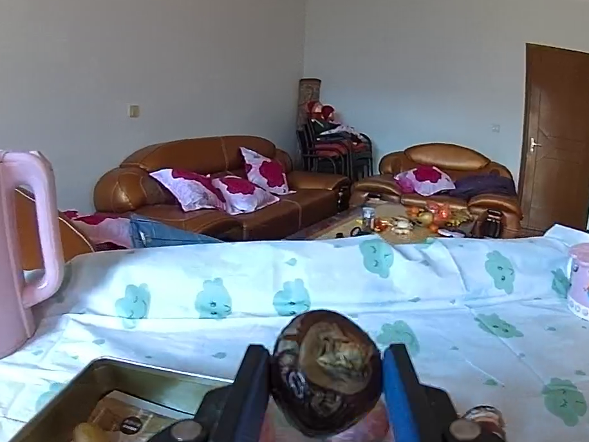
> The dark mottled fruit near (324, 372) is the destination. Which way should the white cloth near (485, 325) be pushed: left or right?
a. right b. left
b.
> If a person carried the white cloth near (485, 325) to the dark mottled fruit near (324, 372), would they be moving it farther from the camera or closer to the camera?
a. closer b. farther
a.
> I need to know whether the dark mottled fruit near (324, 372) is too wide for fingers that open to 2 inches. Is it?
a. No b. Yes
a.
